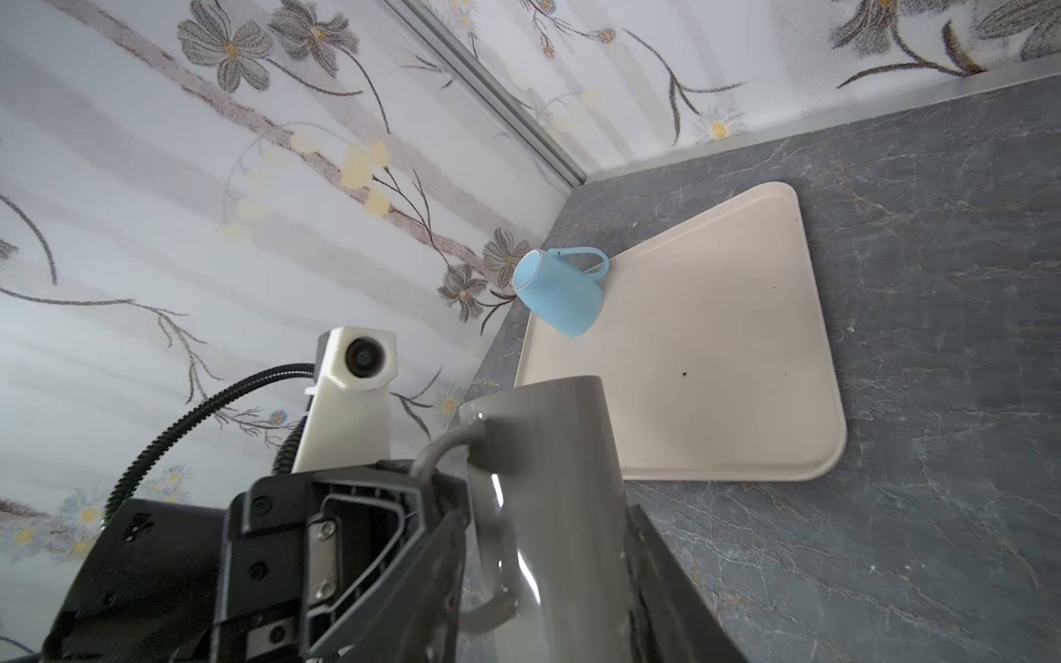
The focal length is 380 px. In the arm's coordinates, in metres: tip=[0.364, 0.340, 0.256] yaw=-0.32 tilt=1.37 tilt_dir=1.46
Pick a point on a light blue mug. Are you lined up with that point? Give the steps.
Light blue mug: at (560, 295)
Where the gripper would land, going straight down: (851, 641)
Error right in the image ≈ -0.127 m
Error up in the image ≈ 0.328 m
Image right, in the arm's axes = (cos(yaw), sin(yaw)) = (cos(-0.32), sin(-0.32)) = (0.949, -0.315)
Image up, in the arm's axes = (-sin(yaw), cos(yaw)) = (0.315, 0.949)
Move = error right * image right + error up * image up = -0.127 * (0.949, -0.315) + 0.328 * (0.315, 0.949) = (-0.017, 0.351) m
New position = tip + move = (0.364, 0.340) + (-0.017, 0.351) = (0.347, 0.691) m
Length of the move = sqrt((-0.017)^2 + 0.351^2) = 0.351 m
Lined up (within 0.02 m)? 0.351 >= 0.02, so no
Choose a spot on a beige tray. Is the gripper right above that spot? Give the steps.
Beige tray: at (719, 354)
Where the gripper would land, going straight down: (851, 641)
Error right in the image ≈ 0.000 m
Error up in the image ≈ 0.192 m
Image right, in the arm's axes = (cos(yaw), sin(yaw)) = (cos(-0.32), sin(-0.32)) = (0.949, -0.315)
Image up, in the arm's axes = (-sin(yaw), cos(yaw)) = (0.315, 0.949)
Move = error right * image right + error up * image up = 0.000 * (0.949, -0.315) + 0.192 * (0.315, 0.949) = (0.060, 0.182) m
New position = tip + move = (0.364, 0.340) + (0.060, 0.182) = (0.424, 0.522) m
Length of the move = sqrt(0.060^2 + 0.182^2) = 0.192 m
Lined up (within 0.02 m)? 0.192 >= 0.02, so no
